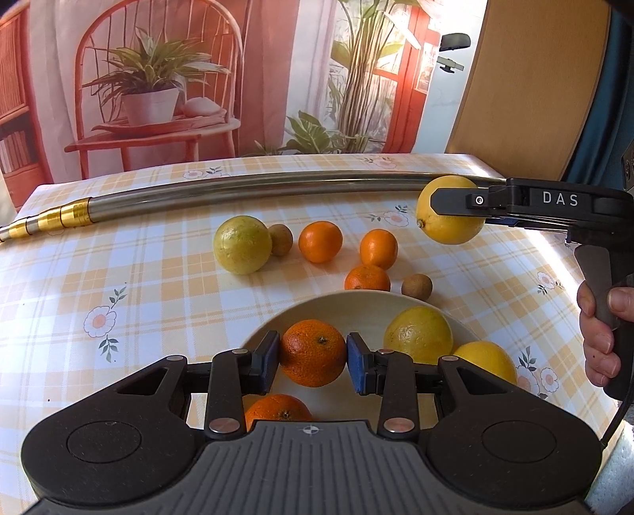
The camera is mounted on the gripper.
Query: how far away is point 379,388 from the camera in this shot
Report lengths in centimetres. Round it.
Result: 10 centimetres
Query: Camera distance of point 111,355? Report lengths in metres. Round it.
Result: 0.17 metres
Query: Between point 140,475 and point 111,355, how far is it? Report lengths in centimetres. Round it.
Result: 17 centimetres
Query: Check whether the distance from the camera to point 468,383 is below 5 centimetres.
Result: nope
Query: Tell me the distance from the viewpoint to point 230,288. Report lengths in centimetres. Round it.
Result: 23 centimetres
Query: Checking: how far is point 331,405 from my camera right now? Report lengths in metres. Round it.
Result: 0.17 metres
